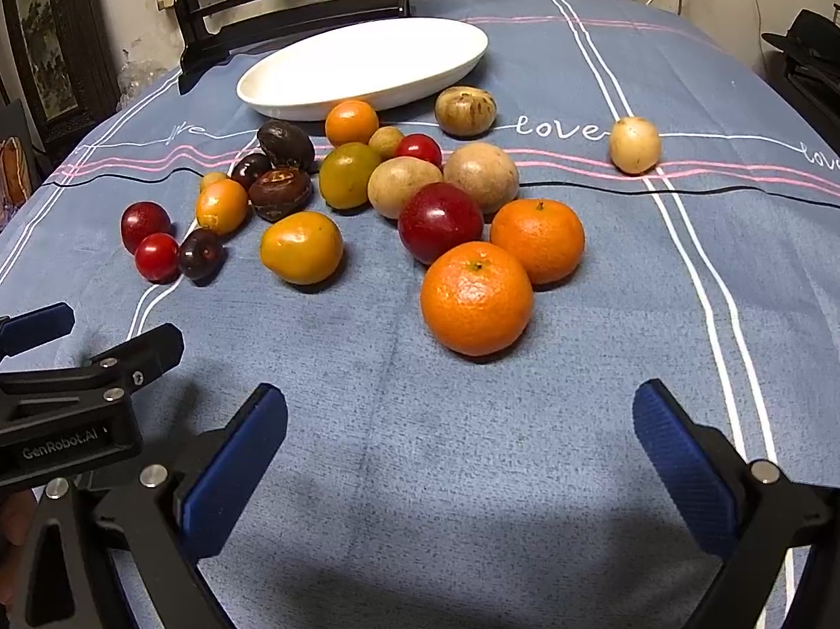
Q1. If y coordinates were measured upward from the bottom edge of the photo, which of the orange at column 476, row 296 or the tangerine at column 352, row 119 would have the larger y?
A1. the tangerine

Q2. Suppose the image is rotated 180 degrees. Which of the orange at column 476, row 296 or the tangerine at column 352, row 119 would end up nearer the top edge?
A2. the orange

